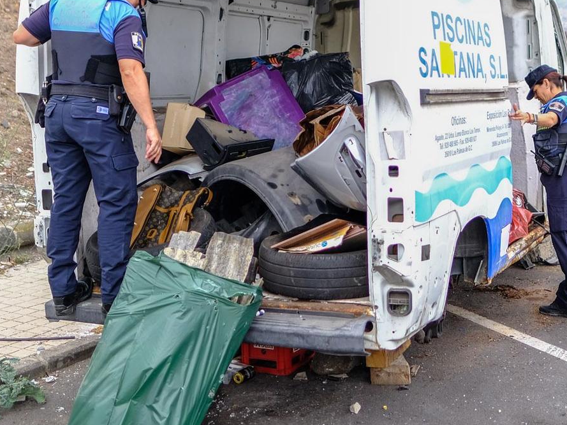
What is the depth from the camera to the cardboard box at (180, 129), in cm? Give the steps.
Edge pixels: (188, 103), (171, 152)
Real span across the view ~ 33.3 cm
Span in pixels = sqrt((188 - 171)**2 + (152 - 103)**2) = 52 px
Focal length ~ 900 px
Distance from the camera = focal length * real span / span in pixels = 900 * 33.3 / 52 = 576.3 cm
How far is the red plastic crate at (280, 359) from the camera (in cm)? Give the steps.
Edge pixels: (240, 356), (309, 364)
Real span across the view ~ 35.0 cm
Span in pixels = sqrt((309 - 240)**2 + (364 - 356)**2) = 69 px
Distance from the camera = focal length * real span / span in pixels = 900 * 35.0 / 69 = 456.5 cm
